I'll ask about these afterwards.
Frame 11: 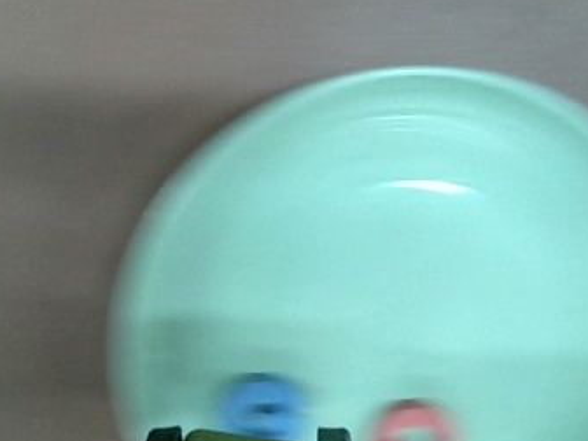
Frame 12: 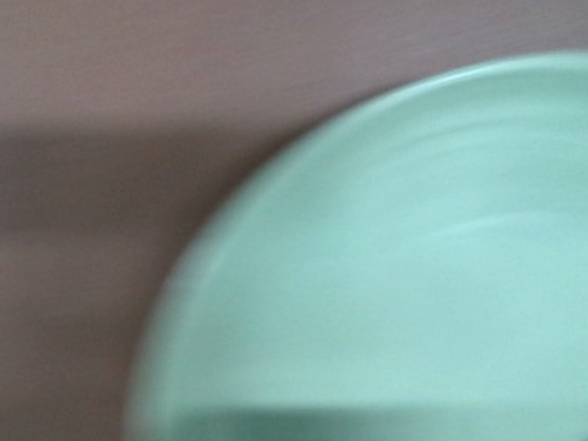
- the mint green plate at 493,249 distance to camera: 17.5cm
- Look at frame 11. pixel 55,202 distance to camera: 24.6cm
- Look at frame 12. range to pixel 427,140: 16.6cm
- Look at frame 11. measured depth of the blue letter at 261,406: 25.2cm
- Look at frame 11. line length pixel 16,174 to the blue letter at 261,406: 12.4cm
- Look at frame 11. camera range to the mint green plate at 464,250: 24.5cm
